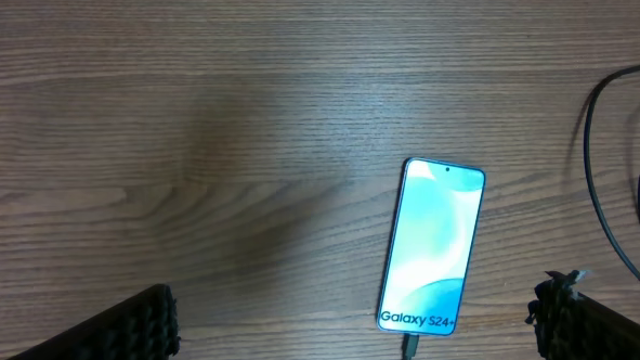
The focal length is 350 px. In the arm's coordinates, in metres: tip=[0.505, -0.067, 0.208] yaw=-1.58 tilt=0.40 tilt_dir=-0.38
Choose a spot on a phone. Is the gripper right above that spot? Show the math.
Phone: pixel (443, 185)
Where the gripper would land: (307, 198)
Offset right in the image ~ 0.119 m
Offset up in the image ~ 0.011 m
Image right, in the arm's axes = (cos(yaw), sin(yaw)) = (cos(-1.58), sin(-1.58)) = (-0.009, -1.000)
Image up, in the arm's axes = (-sin(yaw), cos(yaw)) = (1.000, -0.009)
Move = offset right * image right + offset up * image up = 0.119 * (-0.009, -1.000) + 0.011 * (1.000, -0.009) = (0.010, -0.119) m
New position = tip + move = (0.505, -0.067) + (0.010, -0.119) = (0.515, -0.186) m
Distance to move = sqrt(0.010**2 + (-0.119)**2) = 0.119 m
Lined up (within 0.02 m)? 0.119 >= 0.02, so no
